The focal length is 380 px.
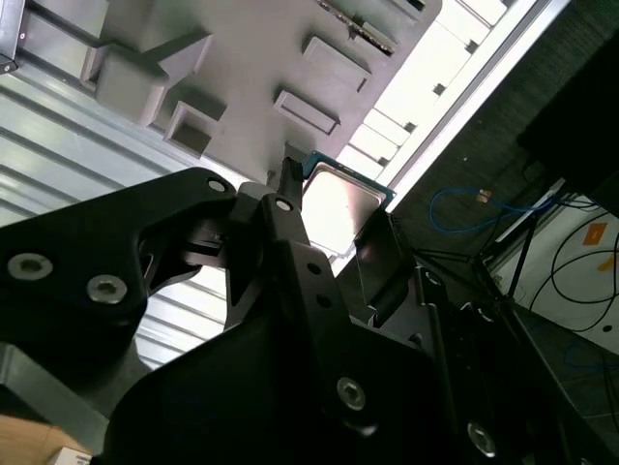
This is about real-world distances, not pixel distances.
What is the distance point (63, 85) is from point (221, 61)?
5.63 inches

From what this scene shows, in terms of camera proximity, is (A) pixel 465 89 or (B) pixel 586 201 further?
(B) pixel 586 201

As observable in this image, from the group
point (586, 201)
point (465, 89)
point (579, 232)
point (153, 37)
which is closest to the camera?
point (153, 37)

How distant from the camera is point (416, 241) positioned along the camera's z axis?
1.468 metres

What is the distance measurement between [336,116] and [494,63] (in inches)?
5.50

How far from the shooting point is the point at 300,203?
0.119m

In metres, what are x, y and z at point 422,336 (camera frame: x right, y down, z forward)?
(0.028, 0.026, 0.095)

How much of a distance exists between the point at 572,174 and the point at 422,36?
37.05 inches

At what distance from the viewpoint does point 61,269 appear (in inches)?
2.52

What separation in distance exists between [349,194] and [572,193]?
1257 millimetres

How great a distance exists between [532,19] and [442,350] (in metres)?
0.326

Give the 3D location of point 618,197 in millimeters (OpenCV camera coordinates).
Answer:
(767, -82, 937)

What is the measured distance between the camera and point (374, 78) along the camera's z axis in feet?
1.041

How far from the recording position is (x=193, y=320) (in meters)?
0.484

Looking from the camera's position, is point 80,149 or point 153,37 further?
point 80,149

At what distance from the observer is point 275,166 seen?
362 millimetres

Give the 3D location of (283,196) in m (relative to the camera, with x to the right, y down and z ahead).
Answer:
(-0.008, -0.011, 0.118)

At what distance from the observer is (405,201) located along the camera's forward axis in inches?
53.90

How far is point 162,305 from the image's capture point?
47.0 centimetres

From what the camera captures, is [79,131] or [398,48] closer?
[398,48]

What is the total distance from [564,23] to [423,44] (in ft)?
3.442

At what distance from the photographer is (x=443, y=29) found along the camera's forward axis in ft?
1.002

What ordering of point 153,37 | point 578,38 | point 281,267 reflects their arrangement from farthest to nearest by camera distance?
point 578,38
point 153,37
point 281,267
